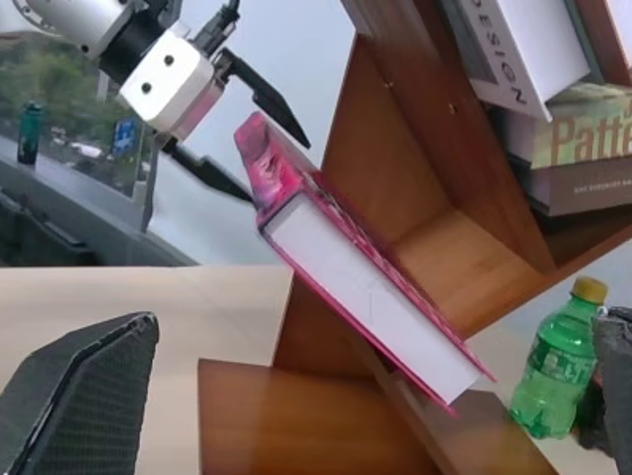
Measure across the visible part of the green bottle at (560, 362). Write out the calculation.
Actual span: about 15.4 cm
Endpoints: (535, 437), (590, 276)
Apparent span = sqrt((590 - 535)^2 + (437 - 276)^2) = 170 px
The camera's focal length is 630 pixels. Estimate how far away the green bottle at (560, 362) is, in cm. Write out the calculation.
Distance from the camera = focal length * actual span / apparent span = 630 * 15.4 / 170 = 57.1 cm
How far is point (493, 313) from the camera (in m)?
0.409
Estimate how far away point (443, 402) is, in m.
0.394
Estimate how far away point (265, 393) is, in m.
0.519
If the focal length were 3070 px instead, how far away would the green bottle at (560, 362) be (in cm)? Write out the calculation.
Distance from the camera = focal length * actual span / apparent span = 3070 * 15.4 / 170 = 278.1 cm
